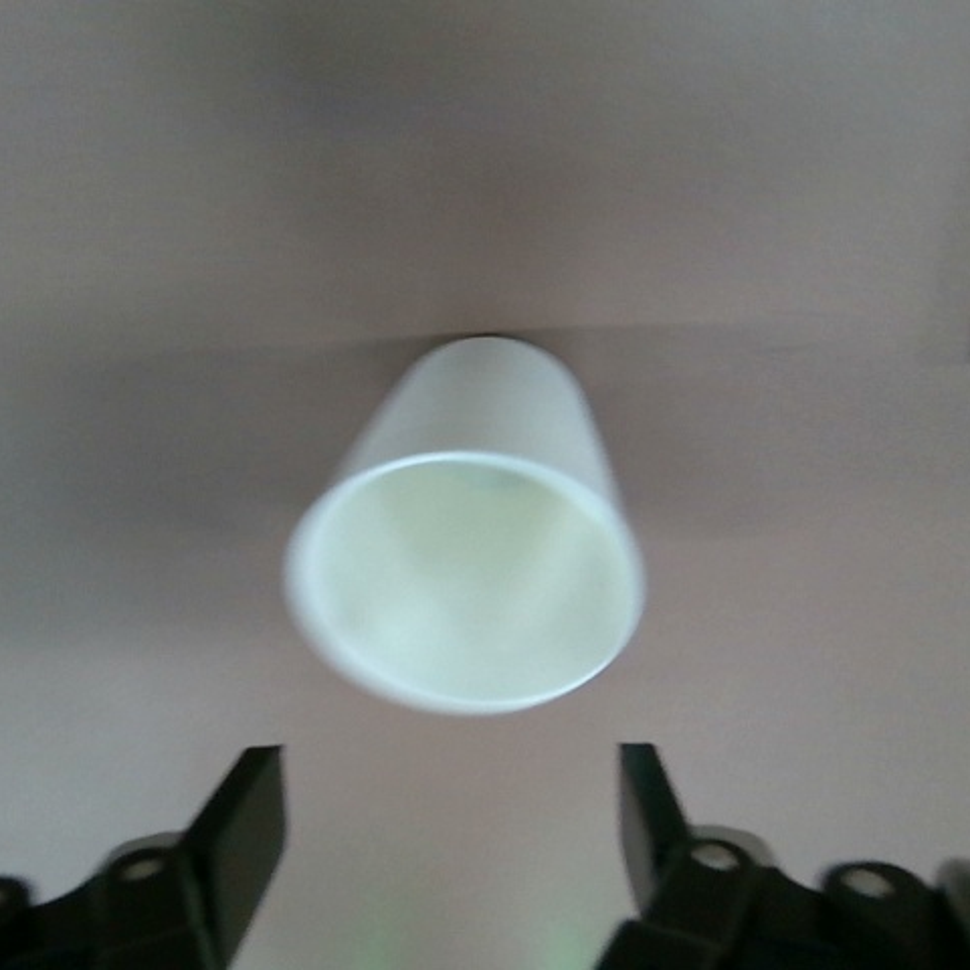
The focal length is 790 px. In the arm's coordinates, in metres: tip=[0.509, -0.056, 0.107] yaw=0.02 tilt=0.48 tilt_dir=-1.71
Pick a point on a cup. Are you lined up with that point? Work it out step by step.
Cup: at (441, 587)
Going straight down, the gripper lands at: (467, 657)
Offset right in the image ~ -0.009 m
Offset up in the image ~ 0.005 m
Image right, in the arm's axes = (cos(yaw), sin(yaw)) = (cos(0.02), sin(0.02)) = (1.000, 0.020)
Image up, in the arm's axes = (-sin(yaw), cos(yaw)) = (-0.020, 1.000)
Move = offset right * image right + offset up * image up = -0.009 * (1.000, 0.020) + 0.005 * (-0.020, 1.000) = (-0.009, 0.005) m
Goal = tip + move = (0.509, -0.056) + (-0.009, 0.005) = (0.500, -0.051) m
Length of the move = sqrt((-0.009)**2 + 0.005**2) = 0.010 m
Lined up (within 0.02 m)? 0.010 < 0.02, so yes
